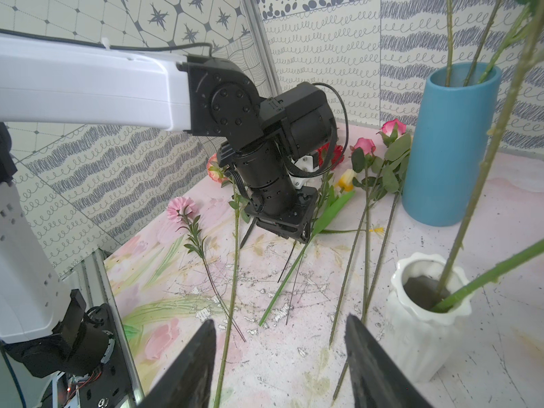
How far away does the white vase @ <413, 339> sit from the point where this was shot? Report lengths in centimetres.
17.9 cm

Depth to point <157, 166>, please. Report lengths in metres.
0.669 m

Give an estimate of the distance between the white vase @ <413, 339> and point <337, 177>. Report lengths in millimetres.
384 mm

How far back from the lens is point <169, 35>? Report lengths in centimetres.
57.9 cm

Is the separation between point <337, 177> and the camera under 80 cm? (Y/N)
Y

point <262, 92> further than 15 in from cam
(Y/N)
Y

